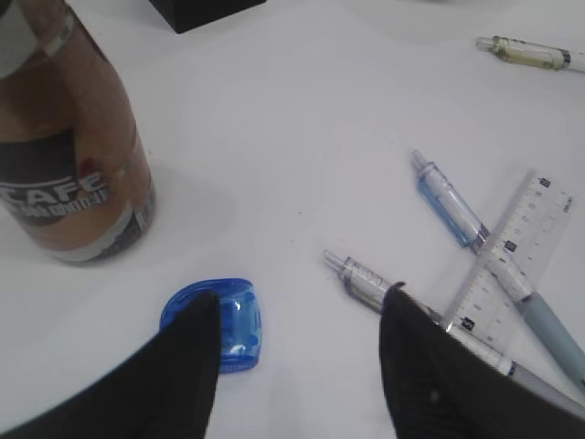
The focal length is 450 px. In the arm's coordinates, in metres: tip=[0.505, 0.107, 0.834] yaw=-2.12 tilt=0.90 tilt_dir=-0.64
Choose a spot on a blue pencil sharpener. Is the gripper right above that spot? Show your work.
Blue pencil sharpener: pixel (240, 311)
Where the gripper would land: (276, 376)
Error right in the picture ≈ -0.017 m
Error up in the picture ≈ 0.022 m
Picture right, in the arm's axes = (cos(yaw), sin(yaw)) = (cos(-2.12), sin(-2.12)) = (-0.522, -0.853)
Picture up, in the arm's axes = (-sin(yaw), cos(yaw)) = (0.853, -0.522)
Move = error right × picture right + error up × picture up = -0.017 × (-0.522, -0.853) + 0.022 × (0.853, -0.522) = (0.028, 0.003) m
Target = tip + move = (0.505, 0.107) + (0.028, 0.003) = (0.533, 0.110) m
Distance to move = √(0.028² + 0.003²) = 0.028 m
Lined up (within 0.02 m)? 0.028 ≥ 0.02, so no
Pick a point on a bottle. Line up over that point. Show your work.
Bottle: pixel (78, 189)
Where the gripper would land: (276, 376)
Error right in the picture ≈ -0.075 m
Error up in the picture ≈ 0.050 m
Picture right, in the arm's axes = (cos(yaw), sin(yaw)) = (cos(-2.12), sin(-2.12)) = (-0.522, -0.853)
Picture up, in the arm's axes = (-sin(yaw), cos(yaw)) = (0.853, -0.522)
Move = error right × picture right + error up × picture up = -0.075 × (-0.522, -0.853) + 0.050 × (0.853, -0.522) = (0.082, 0.038) m
Target = tip + move = (0.505, 0.107) + (0.082, 0.038) = (0.587, 0.145) m
Distance to move = √(0.082² + 0.038²) = 0.090 m
Already lined up (within 0.02 m)? 0.090 ≥ 0.02, so no
